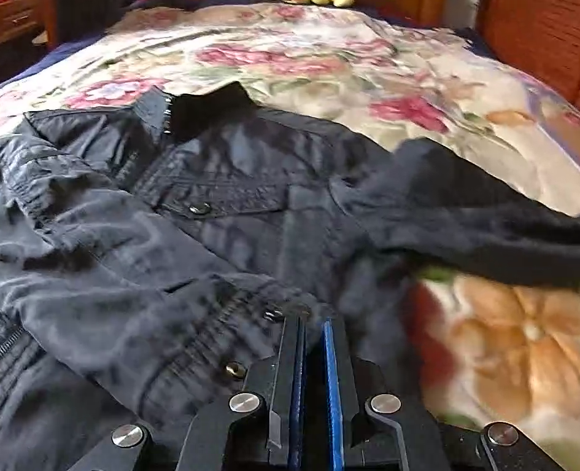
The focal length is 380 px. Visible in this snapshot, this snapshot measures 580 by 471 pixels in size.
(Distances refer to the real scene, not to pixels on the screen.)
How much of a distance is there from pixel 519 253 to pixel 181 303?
0.255 meters

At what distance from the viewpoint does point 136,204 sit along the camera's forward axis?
12.70 inches

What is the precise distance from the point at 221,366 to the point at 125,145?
31.9 centimetres

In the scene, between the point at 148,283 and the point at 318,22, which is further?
the point at 318,22

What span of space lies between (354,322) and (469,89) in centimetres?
62.5

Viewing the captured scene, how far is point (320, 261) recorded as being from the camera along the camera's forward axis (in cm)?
28.0

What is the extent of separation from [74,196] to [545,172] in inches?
21.97

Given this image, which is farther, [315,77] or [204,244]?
[315,77]

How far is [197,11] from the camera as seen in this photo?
1252mm

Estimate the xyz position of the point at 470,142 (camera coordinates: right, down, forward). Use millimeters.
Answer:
(255, -134, 489)

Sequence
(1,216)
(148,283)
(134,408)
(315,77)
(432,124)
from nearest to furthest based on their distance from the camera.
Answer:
(134,408), (148,283), (1,216), (432,124), (315,77)

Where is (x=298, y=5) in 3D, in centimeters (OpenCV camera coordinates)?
(2.0, -89.7, 129.8)

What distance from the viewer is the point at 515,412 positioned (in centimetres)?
18.7

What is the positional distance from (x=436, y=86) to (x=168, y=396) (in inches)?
28.71

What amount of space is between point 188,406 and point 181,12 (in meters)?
1.489

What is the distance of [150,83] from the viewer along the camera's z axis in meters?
0.645

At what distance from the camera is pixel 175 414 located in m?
0.162

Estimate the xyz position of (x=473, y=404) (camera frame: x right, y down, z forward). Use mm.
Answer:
(108, 102, 193)

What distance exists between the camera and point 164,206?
33.9cm

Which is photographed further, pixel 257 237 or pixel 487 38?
pixel 487 38

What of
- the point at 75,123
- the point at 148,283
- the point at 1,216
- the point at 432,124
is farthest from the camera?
the point at 432,124

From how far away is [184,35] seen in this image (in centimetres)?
98.6

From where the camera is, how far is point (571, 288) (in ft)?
0.883
